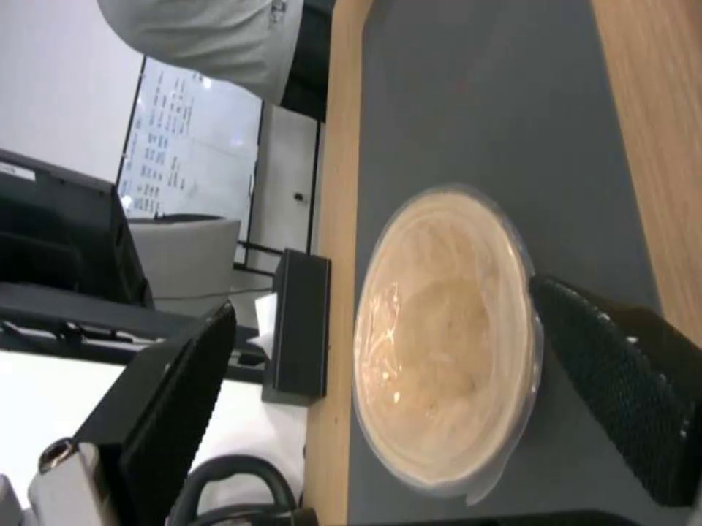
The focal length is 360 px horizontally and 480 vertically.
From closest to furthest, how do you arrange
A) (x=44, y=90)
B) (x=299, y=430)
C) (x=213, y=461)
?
1. (x=213, y=461)
2. (x=299, y=430)
3. (x=44, y=90)

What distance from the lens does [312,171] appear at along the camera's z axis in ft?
11.21

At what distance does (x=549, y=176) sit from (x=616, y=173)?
45mm

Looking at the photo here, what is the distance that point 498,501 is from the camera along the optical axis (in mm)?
248

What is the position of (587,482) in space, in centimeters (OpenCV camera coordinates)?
(13.1, 8.9, 19.4)

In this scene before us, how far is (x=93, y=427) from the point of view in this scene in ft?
0.24

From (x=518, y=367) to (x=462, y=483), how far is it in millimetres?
61

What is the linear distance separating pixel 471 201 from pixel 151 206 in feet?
8.87

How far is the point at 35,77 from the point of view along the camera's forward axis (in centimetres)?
244.1

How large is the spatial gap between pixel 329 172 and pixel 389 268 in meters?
0.54

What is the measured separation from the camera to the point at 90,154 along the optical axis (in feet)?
8.12

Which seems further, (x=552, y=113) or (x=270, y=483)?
(x=270, y=483)

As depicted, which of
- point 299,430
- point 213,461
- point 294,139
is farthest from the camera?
point 294,139

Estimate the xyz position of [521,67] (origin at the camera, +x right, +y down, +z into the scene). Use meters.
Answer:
(0.137, -0.120, 0.279)

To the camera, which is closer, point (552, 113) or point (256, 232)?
point (552, 113)

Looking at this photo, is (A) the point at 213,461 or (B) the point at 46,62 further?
(B) the point at 46,62

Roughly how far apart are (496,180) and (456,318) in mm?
98

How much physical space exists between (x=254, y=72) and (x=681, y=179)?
1249mm

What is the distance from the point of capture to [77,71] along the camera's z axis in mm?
2531

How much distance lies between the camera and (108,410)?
76 millimetres

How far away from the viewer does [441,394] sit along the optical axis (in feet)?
0.84

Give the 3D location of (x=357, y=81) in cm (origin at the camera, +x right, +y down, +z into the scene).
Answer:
(1.5, -27.4, 69.2)

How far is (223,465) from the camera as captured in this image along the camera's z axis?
569 millimetres
